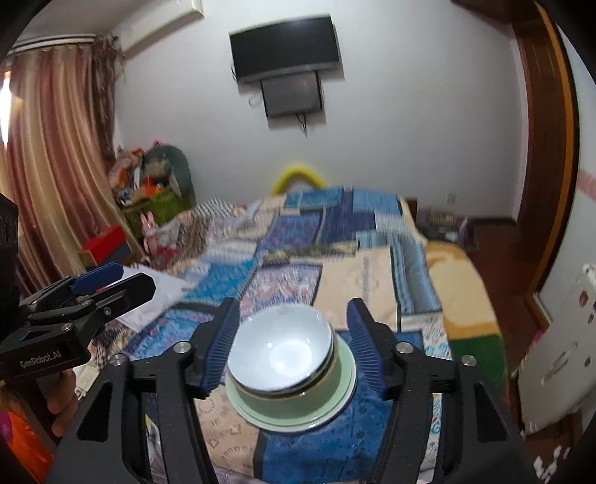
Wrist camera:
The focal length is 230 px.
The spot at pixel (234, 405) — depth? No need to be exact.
The camera's distance to the spot at pixel (234, 405) comes out to 0.3 metres.
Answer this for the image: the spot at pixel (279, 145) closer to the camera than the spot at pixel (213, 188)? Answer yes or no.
yes
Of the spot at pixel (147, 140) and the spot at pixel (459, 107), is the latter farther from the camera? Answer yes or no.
no
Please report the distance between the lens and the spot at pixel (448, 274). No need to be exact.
Measured from the camera, the spot at pixel (448, 274) is 0.4 metres away.
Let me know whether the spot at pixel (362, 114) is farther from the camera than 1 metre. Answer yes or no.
yes
